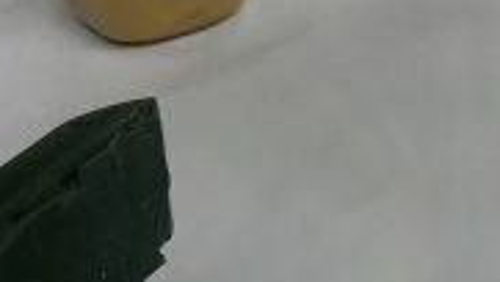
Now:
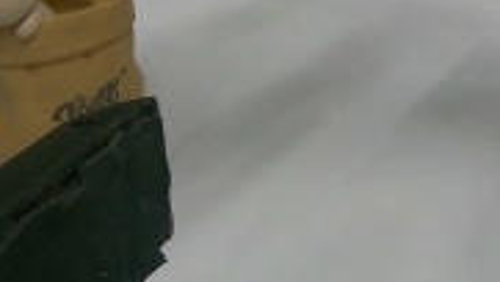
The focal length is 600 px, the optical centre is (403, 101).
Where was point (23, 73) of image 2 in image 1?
out of view
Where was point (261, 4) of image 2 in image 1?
out of view
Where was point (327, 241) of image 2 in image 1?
[412, 167]
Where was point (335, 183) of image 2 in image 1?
[429, 110]
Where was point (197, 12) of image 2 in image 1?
out of view
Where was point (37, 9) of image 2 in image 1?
out of view
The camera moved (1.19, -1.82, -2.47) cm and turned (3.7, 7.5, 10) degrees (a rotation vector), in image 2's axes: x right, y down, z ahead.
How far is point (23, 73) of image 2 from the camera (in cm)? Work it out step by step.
Match in image 1: out of view, so can't triangulate
Estimated depth ≈ 24.2 cm
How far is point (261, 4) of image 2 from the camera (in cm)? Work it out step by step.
Match in image 1: out of view, so can't triangulate
Estimated depth ≈ 43.6 cm
